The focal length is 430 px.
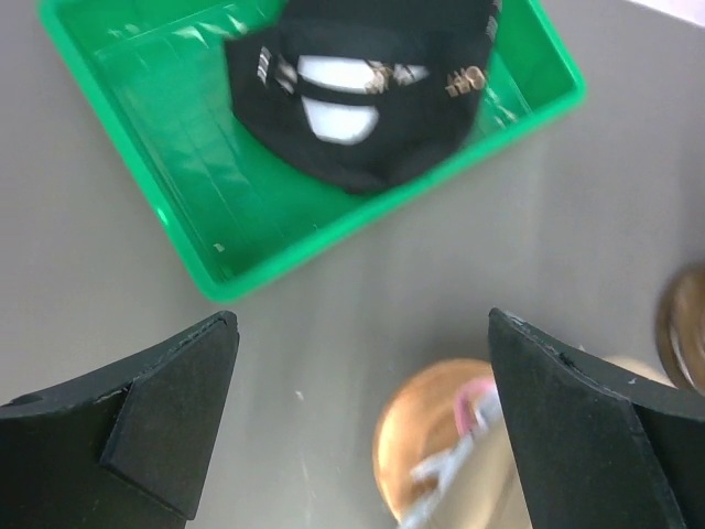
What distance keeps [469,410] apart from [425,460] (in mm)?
141

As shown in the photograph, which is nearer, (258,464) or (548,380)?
(548,380)

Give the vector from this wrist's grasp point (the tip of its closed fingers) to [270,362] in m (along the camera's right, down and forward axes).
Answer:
(-0.073, 0.060, 0.204)

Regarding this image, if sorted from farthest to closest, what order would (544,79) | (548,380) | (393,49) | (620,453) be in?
(544,79), (393,49), (548,380), (620,453)

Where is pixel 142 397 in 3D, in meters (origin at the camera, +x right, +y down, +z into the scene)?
(-0.044, 0.027, 0.086)

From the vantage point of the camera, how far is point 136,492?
0.277 feet

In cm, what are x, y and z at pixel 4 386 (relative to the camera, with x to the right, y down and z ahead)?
(-25.8, 8.8, 31.1)

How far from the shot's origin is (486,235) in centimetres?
41.1

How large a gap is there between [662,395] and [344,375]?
305mm

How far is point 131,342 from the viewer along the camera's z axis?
332mm

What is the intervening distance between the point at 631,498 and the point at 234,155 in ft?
1.17

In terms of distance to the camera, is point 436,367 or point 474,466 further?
point 436,367

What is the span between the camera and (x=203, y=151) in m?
0.36

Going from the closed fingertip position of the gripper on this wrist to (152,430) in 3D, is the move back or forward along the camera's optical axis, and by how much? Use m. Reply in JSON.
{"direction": "back", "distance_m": 0.059}

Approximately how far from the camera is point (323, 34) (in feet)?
1.17

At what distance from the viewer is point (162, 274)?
1.124 ft

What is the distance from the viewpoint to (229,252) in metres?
0.35

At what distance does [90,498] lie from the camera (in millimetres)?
72

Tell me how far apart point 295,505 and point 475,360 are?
0.625ft

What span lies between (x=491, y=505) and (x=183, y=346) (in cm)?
14.7

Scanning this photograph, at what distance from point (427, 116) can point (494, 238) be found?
142 millimetres

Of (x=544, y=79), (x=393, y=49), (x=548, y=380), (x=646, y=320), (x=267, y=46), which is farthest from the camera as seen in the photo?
(x=646, y=320)

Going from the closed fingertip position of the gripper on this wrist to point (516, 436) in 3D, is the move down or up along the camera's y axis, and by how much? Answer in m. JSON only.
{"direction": "down", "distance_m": 0.030}

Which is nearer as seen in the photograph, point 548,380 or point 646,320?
point 548,380

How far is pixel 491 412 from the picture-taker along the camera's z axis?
224mm

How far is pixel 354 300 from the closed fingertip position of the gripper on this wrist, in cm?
22.6

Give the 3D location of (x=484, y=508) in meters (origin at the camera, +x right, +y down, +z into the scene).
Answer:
(0.053, 0.103, 0.180)
